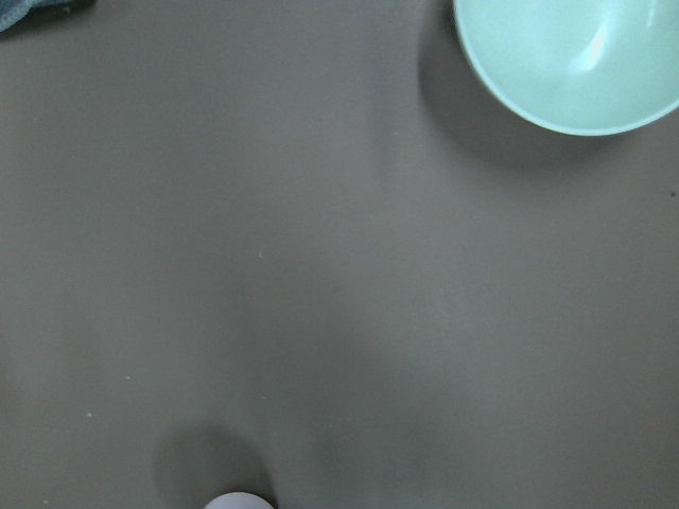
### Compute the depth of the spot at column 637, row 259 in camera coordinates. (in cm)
30.2 centimetres

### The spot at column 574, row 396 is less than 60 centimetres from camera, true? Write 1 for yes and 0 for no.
1

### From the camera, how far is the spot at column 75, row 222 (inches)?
11.7 inches

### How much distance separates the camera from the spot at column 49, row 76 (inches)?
11.0 inches

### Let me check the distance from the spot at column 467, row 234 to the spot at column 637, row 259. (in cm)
10.6 centimetres

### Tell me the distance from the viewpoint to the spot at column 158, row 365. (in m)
0.319 metres

